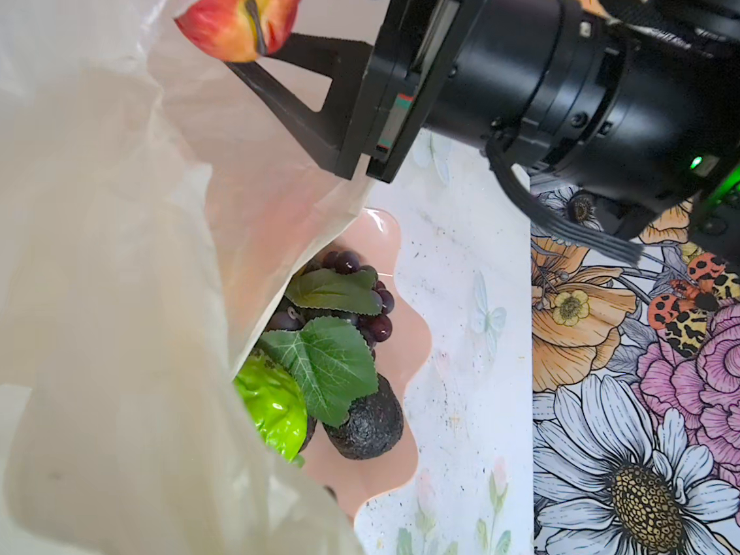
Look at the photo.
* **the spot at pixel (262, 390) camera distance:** 19.9 cm
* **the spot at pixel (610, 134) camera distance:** 16.9 cm
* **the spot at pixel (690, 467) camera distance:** 68.2 cm
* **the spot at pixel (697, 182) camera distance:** 17.7 cm
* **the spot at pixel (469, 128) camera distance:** 17.7 cm
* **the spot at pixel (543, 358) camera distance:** 83.2 cm
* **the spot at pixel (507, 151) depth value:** 17.6 cm
